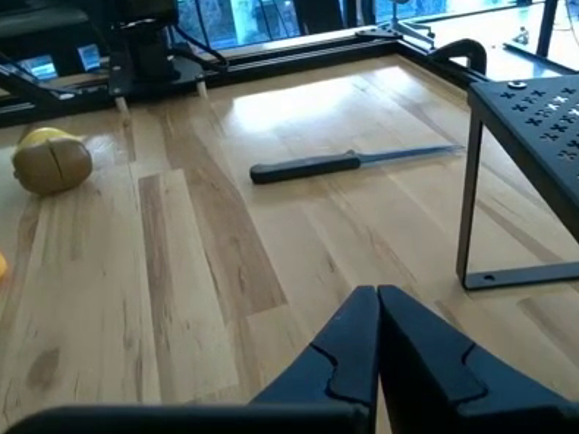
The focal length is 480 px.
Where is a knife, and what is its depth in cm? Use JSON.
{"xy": [267, 173], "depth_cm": 44.9}
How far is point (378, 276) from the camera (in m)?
0.337
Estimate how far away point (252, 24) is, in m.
3.432
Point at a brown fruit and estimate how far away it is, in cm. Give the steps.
Position in the image: (53, 163)
Edge pixels: (45, 141), (60, 191)
Span in the image = √((60 - 45)² + (191 - 141)²) = 52 px
Real span ≈ 4.8 cm
Distance from the camera = focal length · real span / span in the image = 480 · 4.8 / 52 = 44.3 cm
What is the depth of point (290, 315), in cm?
31.1
